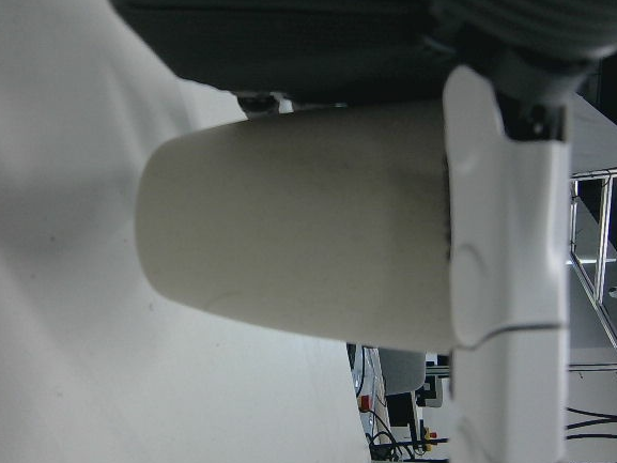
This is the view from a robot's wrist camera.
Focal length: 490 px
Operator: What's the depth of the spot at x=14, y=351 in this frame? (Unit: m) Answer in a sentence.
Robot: Looking through the camera, the spot at x=14, y=351 is about 0.161 m away.
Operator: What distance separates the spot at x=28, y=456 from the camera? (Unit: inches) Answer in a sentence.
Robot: Along the camera's viewing axis, the spot at x=28, y=456 is 6.4 in out.
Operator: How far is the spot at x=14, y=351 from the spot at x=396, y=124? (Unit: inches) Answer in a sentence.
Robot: The distance from the spot at x=14, y=351 to the spot at x=396, y=124 is 5.5 in.
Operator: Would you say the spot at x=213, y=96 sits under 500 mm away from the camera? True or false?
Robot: True
